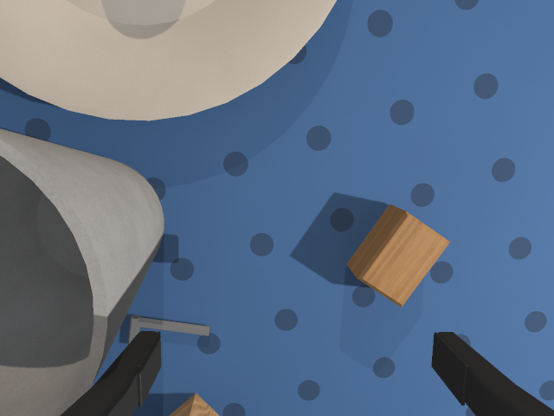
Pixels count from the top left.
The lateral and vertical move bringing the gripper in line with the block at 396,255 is 46 mm to the right and 16 mm up.
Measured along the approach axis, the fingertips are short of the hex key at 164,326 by 68 mm.
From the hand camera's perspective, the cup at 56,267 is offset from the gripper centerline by 7 mm up.
